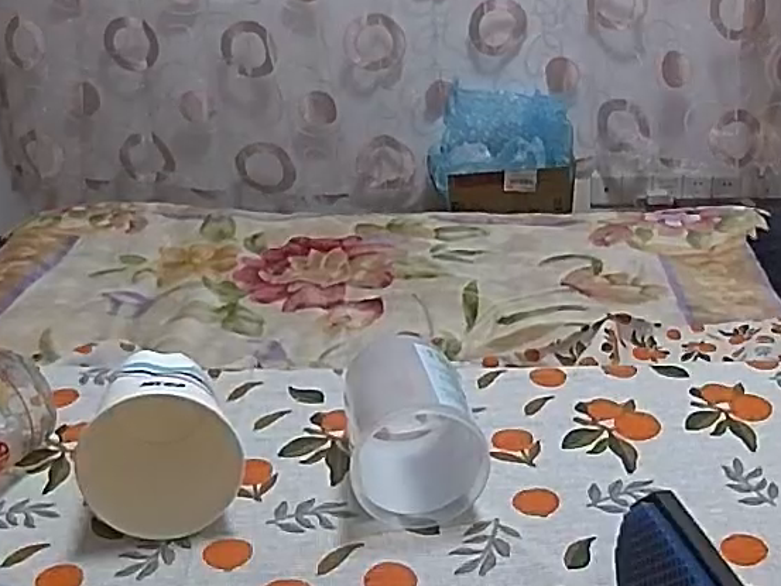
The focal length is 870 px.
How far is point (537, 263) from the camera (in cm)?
132.7
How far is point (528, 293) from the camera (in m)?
1.23
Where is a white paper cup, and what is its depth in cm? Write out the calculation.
Pixel: (156, 459)
Edges: (97, 413), (236, 491)
Size in the image = sqrt((236 - 97)^2 + (491 - 413)^2) = 159 px
Physical size: about 6.8 cm
Depth = focal length * physical size / size in the image = 870 * 6.8 / 159 = 37.2 cm
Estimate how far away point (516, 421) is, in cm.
42.8
